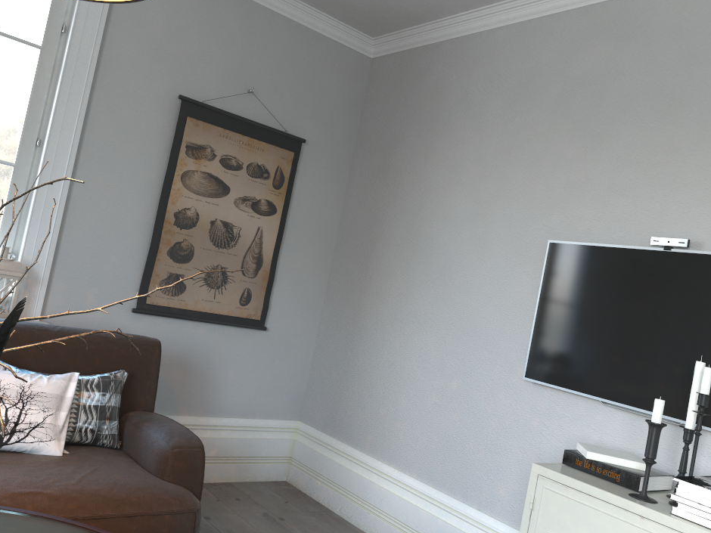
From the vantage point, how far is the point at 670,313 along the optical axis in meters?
2.42

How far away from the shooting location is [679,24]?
2629 mm

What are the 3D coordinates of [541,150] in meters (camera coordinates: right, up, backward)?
(0.85, 0.53, -3.05)

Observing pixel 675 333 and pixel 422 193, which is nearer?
pixel 675 333

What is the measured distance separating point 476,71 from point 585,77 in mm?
673

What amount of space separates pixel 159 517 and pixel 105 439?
500mm

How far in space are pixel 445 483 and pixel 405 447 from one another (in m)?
0.31

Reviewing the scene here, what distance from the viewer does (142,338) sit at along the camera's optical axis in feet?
9.51

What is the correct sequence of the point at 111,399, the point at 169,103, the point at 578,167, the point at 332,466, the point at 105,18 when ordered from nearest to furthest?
the point at 111,399, the point at 578,167, the point at 105,18, the point at 169,103, the point at 332,466

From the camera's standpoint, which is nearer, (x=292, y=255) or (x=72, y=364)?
(x=72, y=364)

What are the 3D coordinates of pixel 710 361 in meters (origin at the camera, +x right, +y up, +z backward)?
(1.21, -0.32, -2.29)

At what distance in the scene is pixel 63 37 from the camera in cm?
316

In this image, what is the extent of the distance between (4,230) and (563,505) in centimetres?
261

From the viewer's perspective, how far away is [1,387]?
2.25m

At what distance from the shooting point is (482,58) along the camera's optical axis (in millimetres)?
3446

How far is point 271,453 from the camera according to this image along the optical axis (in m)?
3.96

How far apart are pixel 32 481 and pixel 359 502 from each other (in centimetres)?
187

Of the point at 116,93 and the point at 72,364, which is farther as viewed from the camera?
the point at 116,93

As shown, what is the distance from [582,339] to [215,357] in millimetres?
1998

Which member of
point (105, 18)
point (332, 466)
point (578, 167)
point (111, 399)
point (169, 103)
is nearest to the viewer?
point (111, 399)

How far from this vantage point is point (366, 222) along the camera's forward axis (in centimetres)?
395

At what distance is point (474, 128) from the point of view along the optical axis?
340 centimetres

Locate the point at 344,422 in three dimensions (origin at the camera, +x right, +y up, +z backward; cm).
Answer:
(-6, -88, -378)
